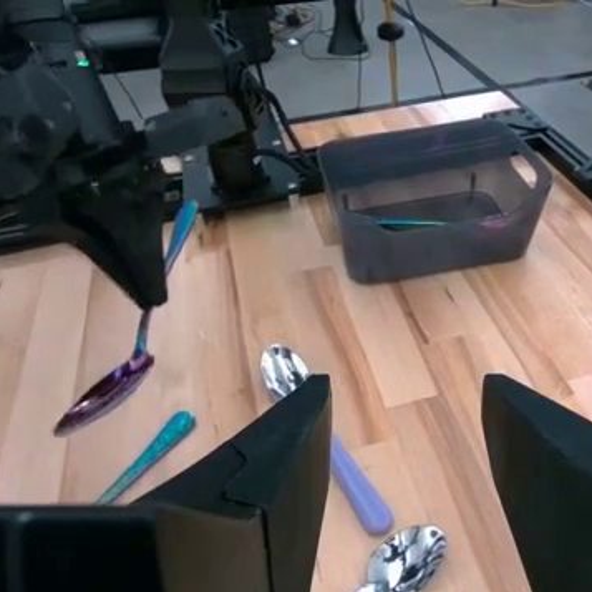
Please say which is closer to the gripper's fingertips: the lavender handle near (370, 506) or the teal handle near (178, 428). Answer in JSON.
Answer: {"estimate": "lavender handle"}
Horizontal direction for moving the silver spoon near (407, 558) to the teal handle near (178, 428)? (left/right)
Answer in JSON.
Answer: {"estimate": "left"}
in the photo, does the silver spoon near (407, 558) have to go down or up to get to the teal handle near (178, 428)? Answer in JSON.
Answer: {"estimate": "up"}
